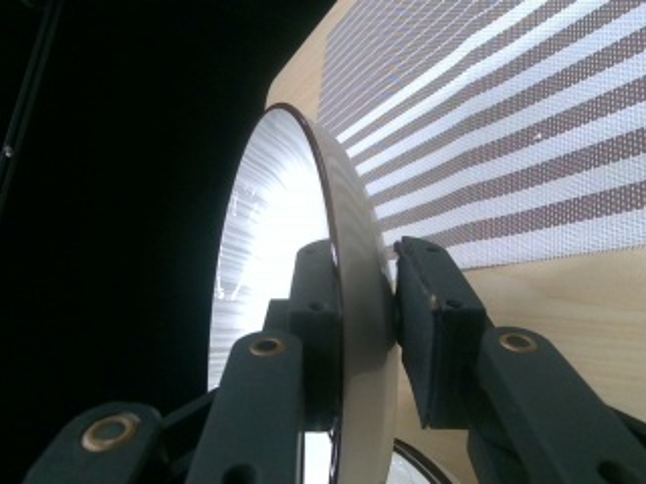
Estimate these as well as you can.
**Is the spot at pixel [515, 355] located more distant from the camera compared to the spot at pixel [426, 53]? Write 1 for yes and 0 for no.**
0

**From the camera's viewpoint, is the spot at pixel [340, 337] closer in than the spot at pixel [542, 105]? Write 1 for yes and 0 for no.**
1

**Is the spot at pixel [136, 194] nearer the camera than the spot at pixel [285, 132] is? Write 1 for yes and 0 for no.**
0

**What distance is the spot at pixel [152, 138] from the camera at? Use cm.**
128.7 centimeters

